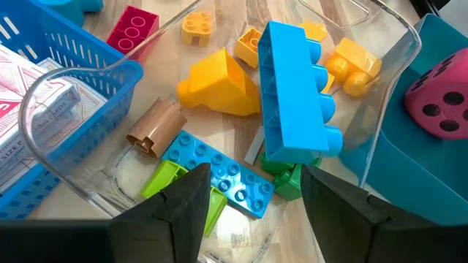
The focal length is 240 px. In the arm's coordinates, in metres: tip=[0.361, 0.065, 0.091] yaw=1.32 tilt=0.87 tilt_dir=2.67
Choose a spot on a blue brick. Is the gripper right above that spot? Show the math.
Blue brick: at (247, 190)
Going straight down, the gripper lands at: (219, 206)
Offset right in the picture ≈ 0.025 m
Offset up in the picture ≈ 0.017 m
Picture right, in the arm's axes = (cos(yaw), sin(yaw)) = (cos(1.32), sin(1.32)) = (0.248, 0.969)
Picture up, in the arm's axes = (-sin(yaw), cos(yaw)) = (-0.969, 0.248)
Move = offset right × picture right + offset up × picture up = 0.025 × (0.248, 0.969) + 0.017 × (-0.969, 0.248) = (-0.010, 0.028) m
Target = tip + move = (0.361, 0.065) + (-0.010, 0.028) = (0.351, 0.093) m
Length of the move = √((-0.010)² + 0.028²) = 0.030 m
Lined up (within 0.02 m)? 0.030 ≥ 0.02, so no
